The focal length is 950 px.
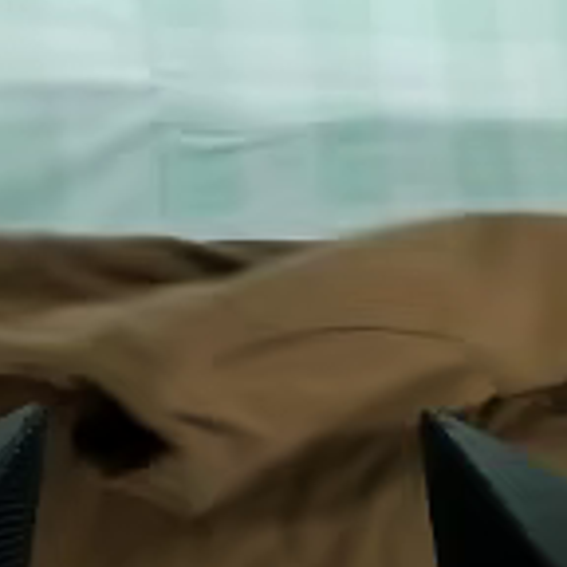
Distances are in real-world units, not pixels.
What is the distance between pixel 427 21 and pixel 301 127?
93 millimetres

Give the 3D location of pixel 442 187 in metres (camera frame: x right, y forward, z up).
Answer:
(0.076, 0.453, 0.046)

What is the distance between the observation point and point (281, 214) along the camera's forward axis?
0.41 metres

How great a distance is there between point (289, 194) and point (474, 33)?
0.14 metres

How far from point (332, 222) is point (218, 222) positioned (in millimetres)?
56

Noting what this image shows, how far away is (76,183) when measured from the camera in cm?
36.5

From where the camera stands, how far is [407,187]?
17.45 inches

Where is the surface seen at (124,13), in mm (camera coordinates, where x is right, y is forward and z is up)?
(-65, 384, 110)

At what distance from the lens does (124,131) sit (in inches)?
14.83

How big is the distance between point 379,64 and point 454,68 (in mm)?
44

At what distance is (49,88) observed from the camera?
365mm

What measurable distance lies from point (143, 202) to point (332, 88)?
0.11m

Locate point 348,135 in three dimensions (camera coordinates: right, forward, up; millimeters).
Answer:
(29, 430, 67)

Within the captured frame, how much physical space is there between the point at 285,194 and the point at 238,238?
3.1cm

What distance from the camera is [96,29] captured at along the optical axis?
14.84 inches

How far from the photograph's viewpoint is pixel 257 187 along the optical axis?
0.40 metres

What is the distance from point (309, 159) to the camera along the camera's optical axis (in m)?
0.42

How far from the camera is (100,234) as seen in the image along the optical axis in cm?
36.8
